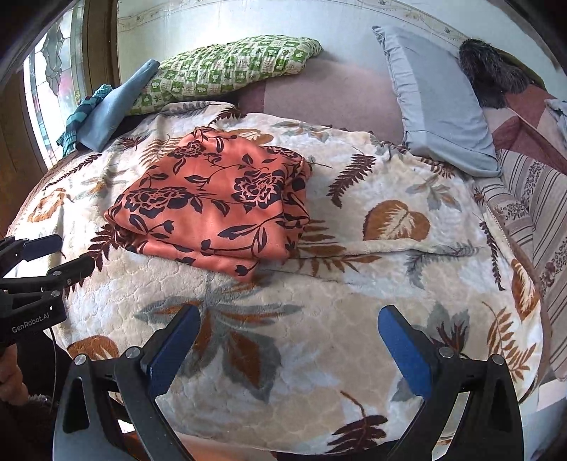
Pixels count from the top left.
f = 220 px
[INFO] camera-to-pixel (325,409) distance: 15.5cm
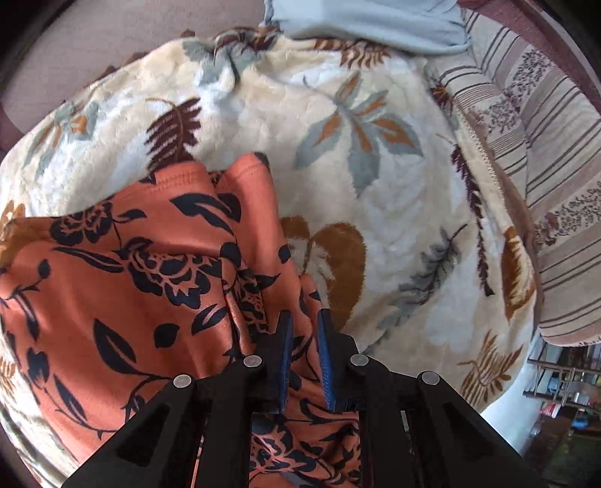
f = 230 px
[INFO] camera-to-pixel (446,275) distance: 21.8cm
